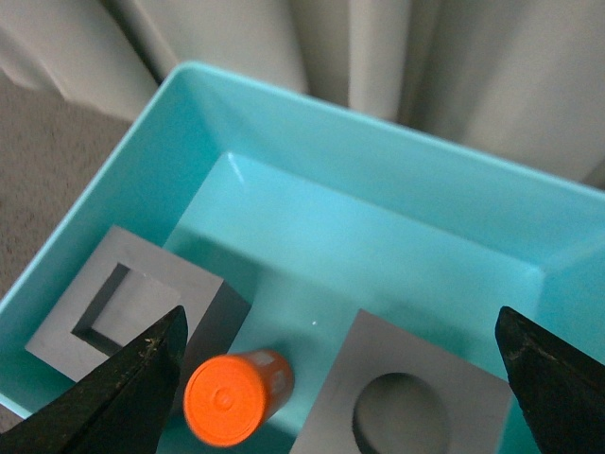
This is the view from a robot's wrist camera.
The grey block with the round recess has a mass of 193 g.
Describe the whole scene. A teal bin sits on a brownish-grey surface with pale, folded fabric behind it. Inside are a grey block with a square recess, a grey block with a round recess and an orange-ended cylinder. Two dark gripper fingers reach in from the bottom corners of the view.
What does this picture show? A gripper's two dark fingers are over a teal bin that holds two grey blocks with recesses and a small orange cylinder.
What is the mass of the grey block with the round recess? 193 g
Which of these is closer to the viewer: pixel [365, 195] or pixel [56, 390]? pixel [56, 390]
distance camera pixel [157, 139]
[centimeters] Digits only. 27.8
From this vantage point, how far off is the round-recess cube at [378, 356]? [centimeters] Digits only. 20.5
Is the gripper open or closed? It is open.
